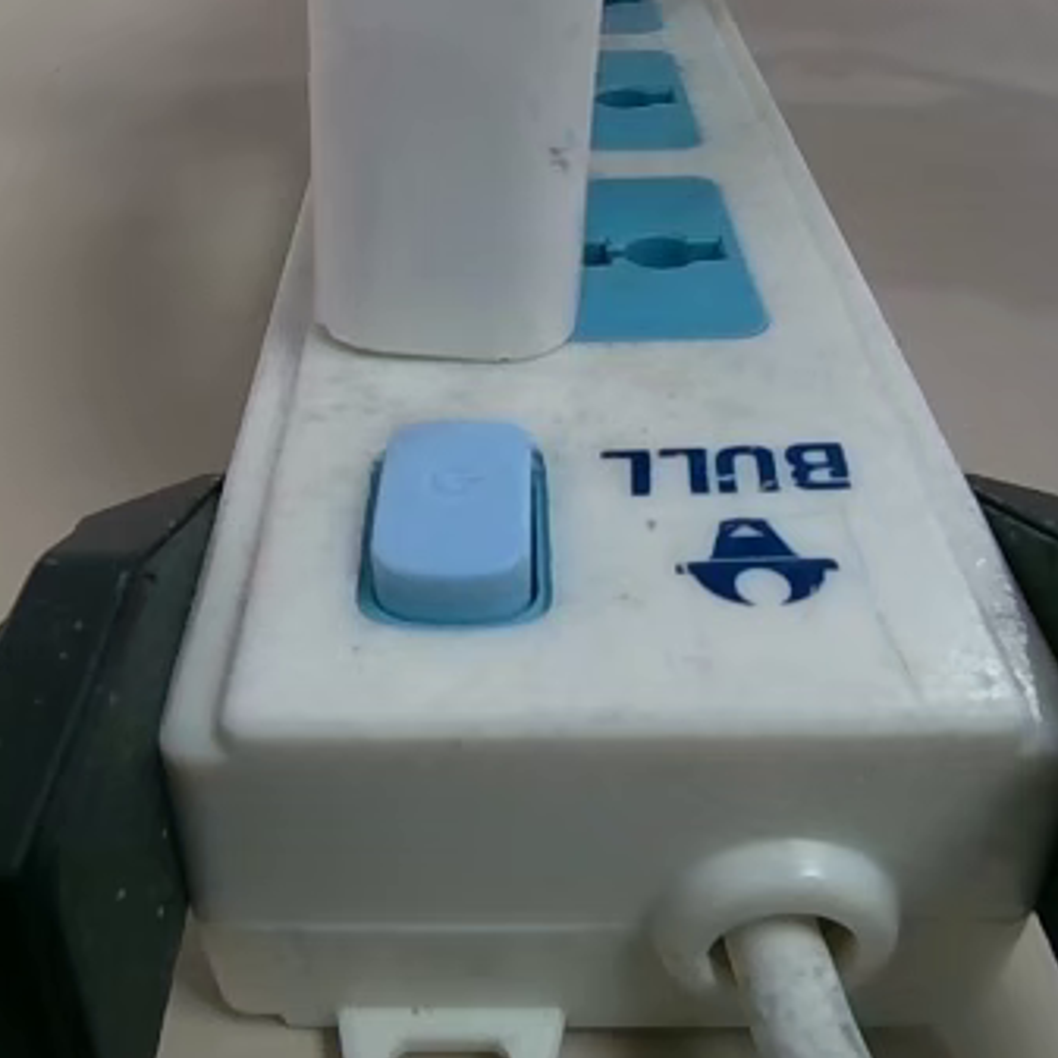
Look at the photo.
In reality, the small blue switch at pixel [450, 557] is 0.011 m wide.
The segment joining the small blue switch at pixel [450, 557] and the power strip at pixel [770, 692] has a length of 0.022 m.
